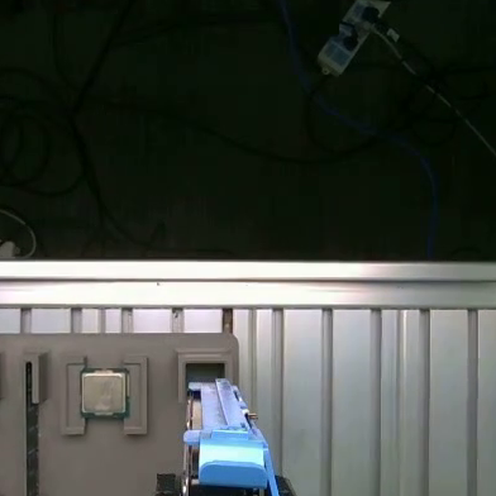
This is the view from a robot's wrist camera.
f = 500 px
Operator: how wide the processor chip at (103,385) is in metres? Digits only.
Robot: 0.034
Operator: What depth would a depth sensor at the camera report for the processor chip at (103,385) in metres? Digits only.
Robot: 0.376
